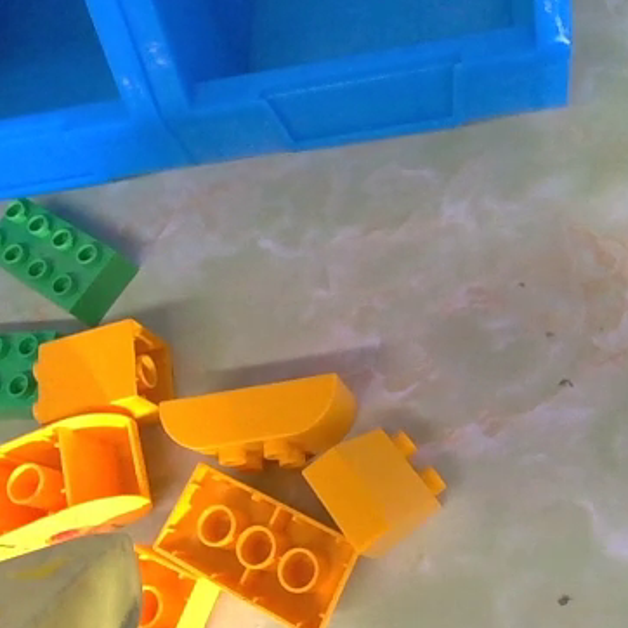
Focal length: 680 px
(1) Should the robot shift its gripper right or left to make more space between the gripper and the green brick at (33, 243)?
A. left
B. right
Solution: B. right
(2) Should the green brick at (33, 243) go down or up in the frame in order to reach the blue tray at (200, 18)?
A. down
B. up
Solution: B. up
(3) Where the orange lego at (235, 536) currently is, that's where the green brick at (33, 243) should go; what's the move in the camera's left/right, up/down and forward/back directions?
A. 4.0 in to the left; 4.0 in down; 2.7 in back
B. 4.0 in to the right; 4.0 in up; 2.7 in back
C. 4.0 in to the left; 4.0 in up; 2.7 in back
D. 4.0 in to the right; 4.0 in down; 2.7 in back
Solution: D. 4.0 in to the right; 4.0 in down; 2.7 in back
